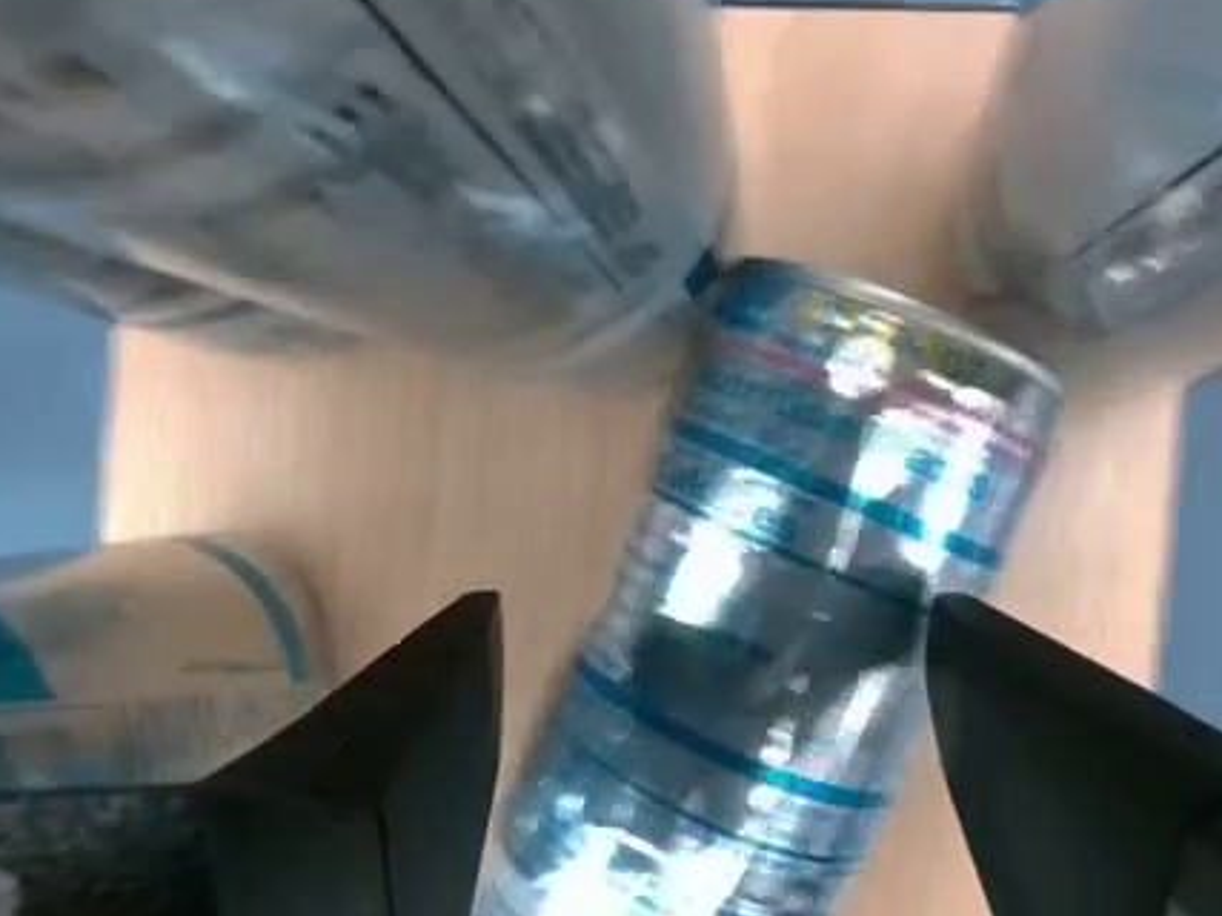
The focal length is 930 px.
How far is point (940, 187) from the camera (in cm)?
13.9
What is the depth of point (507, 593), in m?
0.152
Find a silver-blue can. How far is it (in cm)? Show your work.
Pixel: (817, 602)
Endpoints: (604, 609), (915, 732)
Size in the image = √((915 − 604)² + (732 − 609)²) = 334 px
True size ≈ 4.0 cm
Distance from the camera = focal length × true size / size in the image = 930 × 4.0 / 334 = 11.1 cm
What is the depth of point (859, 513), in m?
0.103
